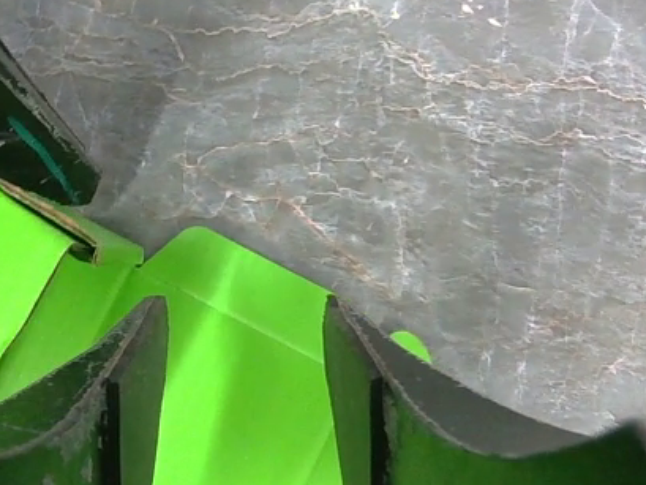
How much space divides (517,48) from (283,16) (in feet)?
0.27

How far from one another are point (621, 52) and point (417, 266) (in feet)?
0.34

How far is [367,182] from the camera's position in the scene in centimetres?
20.8

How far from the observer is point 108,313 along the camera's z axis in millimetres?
192

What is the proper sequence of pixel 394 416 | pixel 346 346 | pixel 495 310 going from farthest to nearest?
pixel 495 310, pixel 346 346, pixel 394 416

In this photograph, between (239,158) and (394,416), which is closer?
(394,416)

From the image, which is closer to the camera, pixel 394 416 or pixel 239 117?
pixel 394 416

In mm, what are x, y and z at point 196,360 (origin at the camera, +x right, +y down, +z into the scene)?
(-40, 38, 194)

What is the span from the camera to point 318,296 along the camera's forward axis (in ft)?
0.66

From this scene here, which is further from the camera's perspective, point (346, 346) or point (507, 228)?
point (507, 228)

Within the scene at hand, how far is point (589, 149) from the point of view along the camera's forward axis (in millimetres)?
221

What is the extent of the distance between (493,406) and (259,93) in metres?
0.15

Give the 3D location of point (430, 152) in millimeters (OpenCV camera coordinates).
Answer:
(36, -30, 212)

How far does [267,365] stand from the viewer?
197 millimetres

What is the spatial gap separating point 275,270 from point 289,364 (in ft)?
0.10

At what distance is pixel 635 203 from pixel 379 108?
0.09m

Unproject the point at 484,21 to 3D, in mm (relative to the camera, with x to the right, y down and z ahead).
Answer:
(55, -76, 219)

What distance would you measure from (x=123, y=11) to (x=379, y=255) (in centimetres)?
11.8

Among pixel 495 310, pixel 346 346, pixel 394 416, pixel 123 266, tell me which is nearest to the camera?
pixel 394 416

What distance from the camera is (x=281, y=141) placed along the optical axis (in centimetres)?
20.5

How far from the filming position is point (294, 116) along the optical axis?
20.7cm

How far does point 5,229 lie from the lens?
0.11 m

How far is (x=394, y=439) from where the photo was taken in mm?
78
